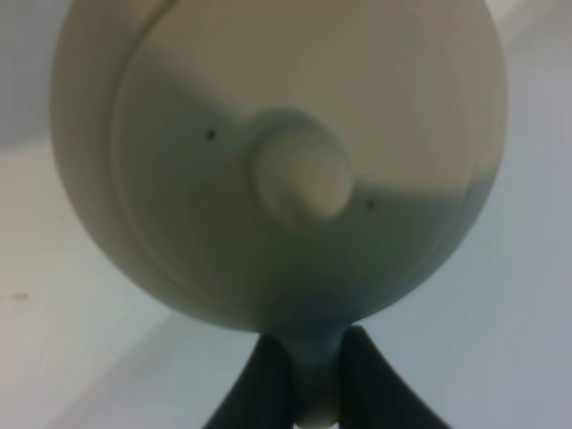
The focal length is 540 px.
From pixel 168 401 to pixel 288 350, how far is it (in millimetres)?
383

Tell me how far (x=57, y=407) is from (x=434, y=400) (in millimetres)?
320

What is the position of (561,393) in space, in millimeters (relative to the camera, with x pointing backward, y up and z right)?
(-493, -160, 252)

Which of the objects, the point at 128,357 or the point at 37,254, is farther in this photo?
the point at 128,357

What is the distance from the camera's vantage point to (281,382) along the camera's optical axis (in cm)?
9.3

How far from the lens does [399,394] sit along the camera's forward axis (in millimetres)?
87

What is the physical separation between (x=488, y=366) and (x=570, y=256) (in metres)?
0.120

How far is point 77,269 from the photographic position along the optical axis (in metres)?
0.283

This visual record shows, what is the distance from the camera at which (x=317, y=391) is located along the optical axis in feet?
0.351

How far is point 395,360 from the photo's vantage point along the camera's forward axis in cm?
47.6

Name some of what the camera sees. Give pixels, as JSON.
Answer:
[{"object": "teapot", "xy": [276, 161]}]

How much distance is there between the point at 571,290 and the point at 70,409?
0.414 meters

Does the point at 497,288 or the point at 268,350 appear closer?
the point at 268,350

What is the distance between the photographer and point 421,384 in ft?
1.599

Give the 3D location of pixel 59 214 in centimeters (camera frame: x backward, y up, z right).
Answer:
(-23.0, 0.1, -9.5)

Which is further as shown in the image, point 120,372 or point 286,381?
point 120,372

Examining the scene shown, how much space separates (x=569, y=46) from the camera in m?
0.393

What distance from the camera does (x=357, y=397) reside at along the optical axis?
8.9 centimetres
